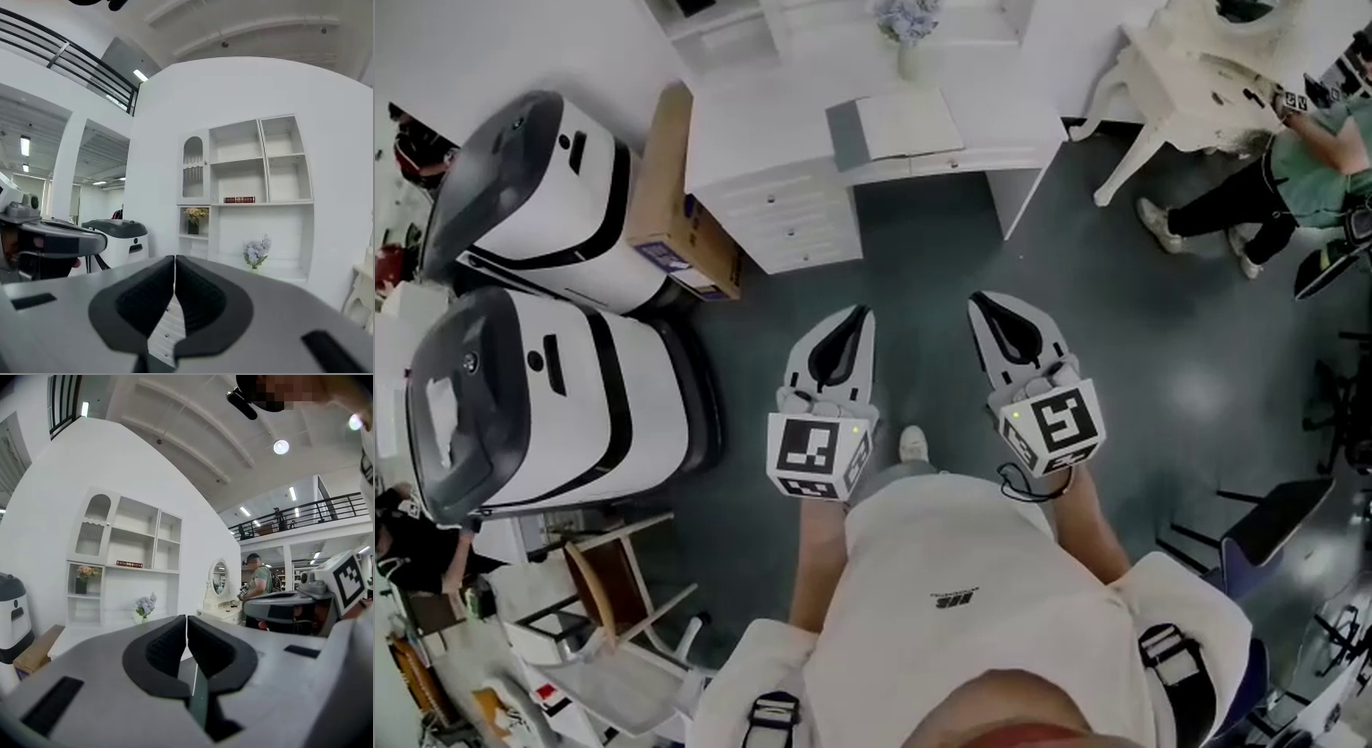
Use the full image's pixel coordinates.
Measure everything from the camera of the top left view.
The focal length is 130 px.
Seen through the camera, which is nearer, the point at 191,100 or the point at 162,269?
the point at 162,269

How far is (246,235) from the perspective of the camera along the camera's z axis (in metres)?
1.054

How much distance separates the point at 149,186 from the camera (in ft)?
5.510

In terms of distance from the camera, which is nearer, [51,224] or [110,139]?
[51,224]

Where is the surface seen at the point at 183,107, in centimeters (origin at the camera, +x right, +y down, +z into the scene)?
(-2.2, -101.9, 161.8)

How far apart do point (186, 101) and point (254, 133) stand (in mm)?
1007

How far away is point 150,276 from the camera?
0.069 meters

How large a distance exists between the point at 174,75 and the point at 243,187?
2070 millimetres

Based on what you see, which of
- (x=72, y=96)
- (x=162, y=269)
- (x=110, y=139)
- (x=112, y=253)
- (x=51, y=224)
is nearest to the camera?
(x=162, y=269)

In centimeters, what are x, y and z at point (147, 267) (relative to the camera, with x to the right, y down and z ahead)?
(-2.6, 5.4, 7.9)

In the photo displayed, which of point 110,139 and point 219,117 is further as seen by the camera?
point 110,139

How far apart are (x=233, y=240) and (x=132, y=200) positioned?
1.401m

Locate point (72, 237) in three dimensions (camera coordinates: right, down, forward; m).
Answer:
(-0.128, 0.057, 0.116)

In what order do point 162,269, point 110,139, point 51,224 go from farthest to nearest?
point 110,139
point 51,224
point 162,269

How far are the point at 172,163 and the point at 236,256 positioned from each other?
1.165 metres

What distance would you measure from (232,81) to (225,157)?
980mm

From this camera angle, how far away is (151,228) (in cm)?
155.7

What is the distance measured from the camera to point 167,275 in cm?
8.9

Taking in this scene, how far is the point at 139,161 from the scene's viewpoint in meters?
1.878

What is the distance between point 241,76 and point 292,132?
0.945 meters

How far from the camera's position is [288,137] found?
3.301 feet

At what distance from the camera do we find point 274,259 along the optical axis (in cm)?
90.9

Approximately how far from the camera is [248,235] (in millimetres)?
1048
